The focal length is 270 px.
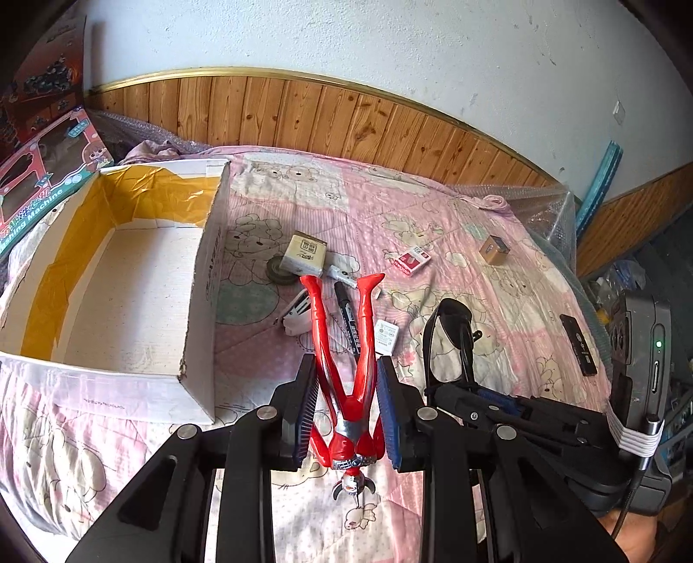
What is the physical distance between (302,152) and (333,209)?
24.6 centimetres

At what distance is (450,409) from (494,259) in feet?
1.598

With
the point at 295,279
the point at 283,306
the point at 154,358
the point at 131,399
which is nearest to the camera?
the point at 131,399

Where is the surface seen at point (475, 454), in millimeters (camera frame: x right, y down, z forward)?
(39, 48, 62)

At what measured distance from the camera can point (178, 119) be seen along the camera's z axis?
476 millimetres

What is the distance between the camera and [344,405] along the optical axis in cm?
11.4

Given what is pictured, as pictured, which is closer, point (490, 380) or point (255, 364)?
point (255, 364)

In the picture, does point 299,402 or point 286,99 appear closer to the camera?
point 299,402

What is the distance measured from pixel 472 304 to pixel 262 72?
681 millimetres

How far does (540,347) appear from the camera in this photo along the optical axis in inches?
15.97

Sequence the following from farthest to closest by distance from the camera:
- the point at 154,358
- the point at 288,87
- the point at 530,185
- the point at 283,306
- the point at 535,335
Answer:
the point at 530,185 → the point at 288,87 → the point at 535,335 → the point at 283,306 → the point at 154,358

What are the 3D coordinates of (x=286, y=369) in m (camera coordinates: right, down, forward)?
(-0.065, 0.082, 0.278)

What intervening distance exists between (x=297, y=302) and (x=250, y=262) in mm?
106

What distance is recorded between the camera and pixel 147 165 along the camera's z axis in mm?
266

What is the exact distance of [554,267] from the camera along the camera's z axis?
62.5 centimetres

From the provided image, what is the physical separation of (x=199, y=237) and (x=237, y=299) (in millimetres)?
141

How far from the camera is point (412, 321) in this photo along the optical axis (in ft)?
1.211

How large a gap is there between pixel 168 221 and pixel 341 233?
11.80 inches

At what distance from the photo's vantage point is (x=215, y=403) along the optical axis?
0.755ft

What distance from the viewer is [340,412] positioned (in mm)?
114

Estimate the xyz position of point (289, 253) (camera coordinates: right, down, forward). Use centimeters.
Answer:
(-7.5, -5.3, 34.2)

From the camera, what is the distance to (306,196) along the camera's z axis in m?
0.513

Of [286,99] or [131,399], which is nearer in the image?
[131,399]
